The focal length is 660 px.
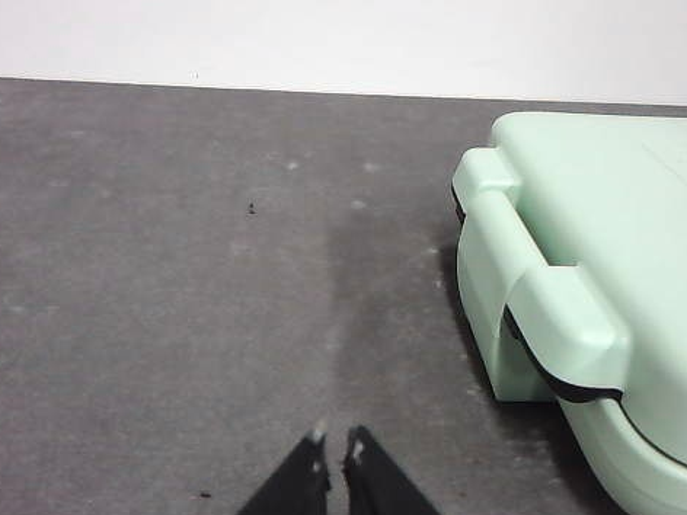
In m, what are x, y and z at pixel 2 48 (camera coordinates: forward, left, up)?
(0.663, 0.336, 0.205)

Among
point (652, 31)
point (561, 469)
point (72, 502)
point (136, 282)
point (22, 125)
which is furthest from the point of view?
point (652, 31)

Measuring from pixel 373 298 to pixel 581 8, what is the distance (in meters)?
0.463

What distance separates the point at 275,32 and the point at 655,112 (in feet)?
1.319

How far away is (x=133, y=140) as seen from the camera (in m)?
0.558

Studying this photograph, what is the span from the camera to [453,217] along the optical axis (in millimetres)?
467

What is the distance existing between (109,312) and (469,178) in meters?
0.202

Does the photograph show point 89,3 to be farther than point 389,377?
Yes

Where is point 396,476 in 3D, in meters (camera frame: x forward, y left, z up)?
(0.098, -0.008, -0.033)

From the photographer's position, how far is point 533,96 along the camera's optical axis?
722 millimetres

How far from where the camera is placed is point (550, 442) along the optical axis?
0.285 m

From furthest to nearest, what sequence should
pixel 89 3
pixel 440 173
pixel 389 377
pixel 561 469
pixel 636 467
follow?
1. pixel 89 3
2. pixel 440 173
3. pixel 389 377
4. pixel 561 469
5. pixel 636 467

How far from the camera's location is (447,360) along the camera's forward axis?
33.0cm

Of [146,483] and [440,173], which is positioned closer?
[146,483]

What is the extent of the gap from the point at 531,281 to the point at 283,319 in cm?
14.3

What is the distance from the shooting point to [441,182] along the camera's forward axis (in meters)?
0.519

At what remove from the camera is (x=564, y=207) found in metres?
0.292

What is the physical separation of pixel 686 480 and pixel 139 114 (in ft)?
1.780

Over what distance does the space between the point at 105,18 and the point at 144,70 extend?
0.058 meters

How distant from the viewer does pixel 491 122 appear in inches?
25.53

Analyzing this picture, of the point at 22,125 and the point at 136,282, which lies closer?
the point at 136,282

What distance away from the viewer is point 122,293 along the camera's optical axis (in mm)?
363

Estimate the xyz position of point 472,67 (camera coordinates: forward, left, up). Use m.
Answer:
(0.702, -0.134, 0.197)
